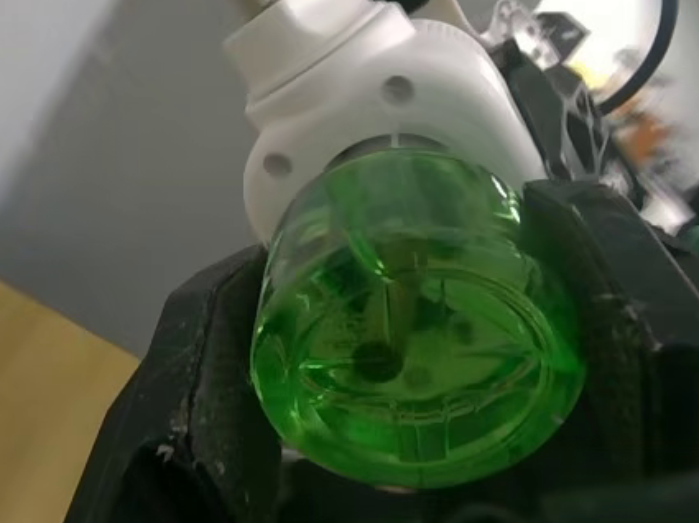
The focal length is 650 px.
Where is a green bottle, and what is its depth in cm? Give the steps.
Pixel: (416, 362)
Endpoints: (326, 173), (478, 476)
Size in the image = √((478 − 326)² + (476 − 173)²) = 339 px
Real size ≈ 5.1 cm
Depth = focal length × real size ÷ size in the image = 650 × 5.1 ÷ 339 = 9.8 cm
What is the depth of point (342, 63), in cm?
11.2
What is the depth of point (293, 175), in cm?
12.1
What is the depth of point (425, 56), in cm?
11.3
